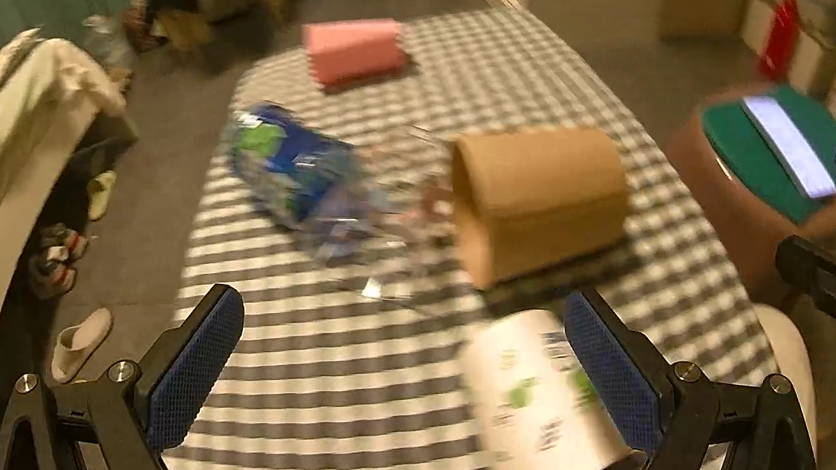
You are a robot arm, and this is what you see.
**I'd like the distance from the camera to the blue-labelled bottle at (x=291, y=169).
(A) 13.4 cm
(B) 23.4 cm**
(B)

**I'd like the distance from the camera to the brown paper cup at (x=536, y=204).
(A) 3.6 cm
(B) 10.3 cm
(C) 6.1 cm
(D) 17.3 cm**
(D)

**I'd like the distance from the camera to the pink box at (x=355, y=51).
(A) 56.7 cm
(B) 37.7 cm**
(B)

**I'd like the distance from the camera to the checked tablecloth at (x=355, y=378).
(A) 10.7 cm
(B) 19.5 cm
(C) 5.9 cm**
(B)

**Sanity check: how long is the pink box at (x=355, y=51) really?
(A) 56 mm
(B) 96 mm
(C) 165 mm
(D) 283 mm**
(B)

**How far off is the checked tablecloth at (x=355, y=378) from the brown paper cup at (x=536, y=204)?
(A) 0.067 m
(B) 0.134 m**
(B)

